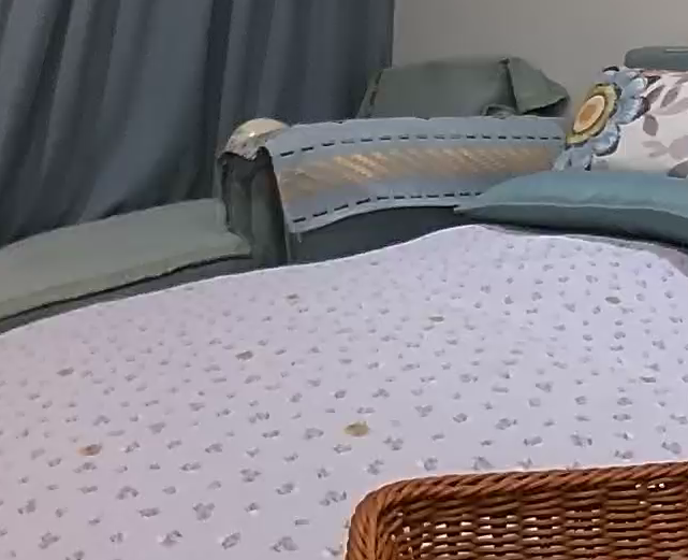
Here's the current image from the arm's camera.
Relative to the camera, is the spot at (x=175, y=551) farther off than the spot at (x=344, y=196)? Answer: No.
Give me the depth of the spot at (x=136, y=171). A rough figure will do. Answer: 223 cm.
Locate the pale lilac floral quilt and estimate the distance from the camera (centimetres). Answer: (x=148, y=460), 49 cm
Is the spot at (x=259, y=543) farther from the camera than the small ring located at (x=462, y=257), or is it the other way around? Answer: This photo doesn't show any small ring.
